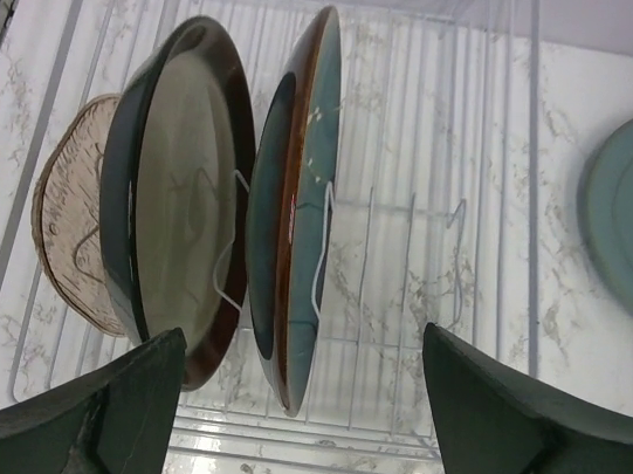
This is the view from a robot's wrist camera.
> How far to go forward till I'm level with the plate @ 626,193? Round it. Answer in a sentence.
The fingertips would come level with the plate @ 626,193 after a forward move of 9 in.
> Exercise: find the lateral displacement from the fingertips to the plate @ 626,193. Round it. Answer in a sentence.
The lateral move that lines the hand up with the plate @ 626,193 is 11 in to the right.
